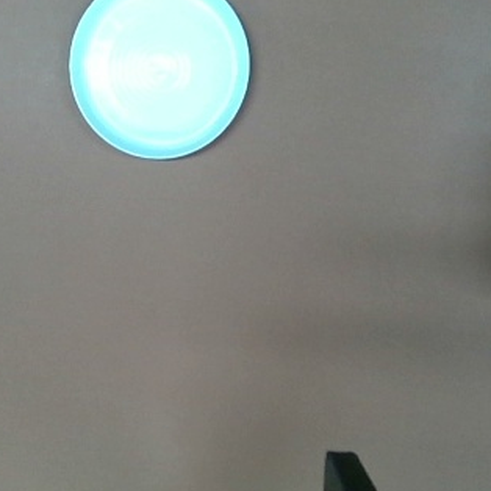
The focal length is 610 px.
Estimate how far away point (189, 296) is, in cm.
67.9
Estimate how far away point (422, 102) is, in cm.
61.5
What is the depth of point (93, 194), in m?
0.67
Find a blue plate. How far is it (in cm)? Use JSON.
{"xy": [160, 63], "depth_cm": 62.3}
